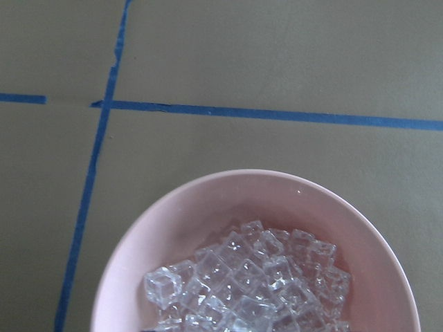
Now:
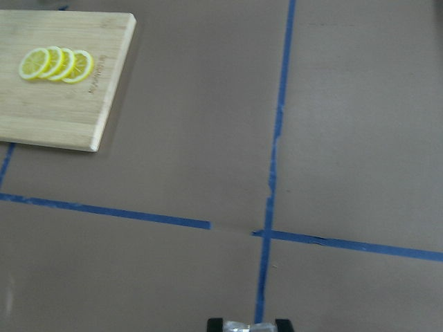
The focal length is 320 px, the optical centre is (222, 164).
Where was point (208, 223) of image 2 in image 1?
[43, 97]
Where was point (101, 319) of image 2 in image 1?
out of view
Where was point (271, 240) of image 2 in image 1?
[111, 110]
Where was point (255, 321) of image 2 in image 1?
[83, 194]
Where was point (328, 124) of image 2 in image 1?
out of view
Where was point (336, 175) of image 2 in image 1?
[188, 38]
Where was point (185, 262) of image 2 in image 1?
[15, 139]
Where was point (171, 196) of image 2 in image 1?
[6, 71]
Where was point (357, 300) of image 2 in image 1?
[196, 166]
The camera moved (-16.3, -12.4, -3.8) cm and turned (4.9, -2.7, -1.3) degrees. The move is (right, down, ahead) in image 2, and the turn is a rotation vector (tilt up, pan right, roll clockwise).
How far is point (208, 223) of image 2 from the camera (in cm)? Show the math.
Same point in image 1: (43, 97)
Lens distortion: small
Corrected for the turn = (43, 97) rotated by (-4.9, 2.7, 1.3) degrees = (66, 123)
Shift in x = 66 - 208 = -142 px
Pixels from centre = 66 - 222 = -156 px
Depth = (focal length * move right - pixels from centre * move ahead) / shift = (320 * (-16.3) - (-156) * (-3.8)) / (-142) = (-5216 - 592.8) / (-142) = -5808.8 / (-142) = 40.9 cm
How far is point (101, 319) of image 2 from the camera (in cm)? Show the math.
Same point in image 1: out of view, so can't triangulate
Estimated depth ≈ 38.9 cm
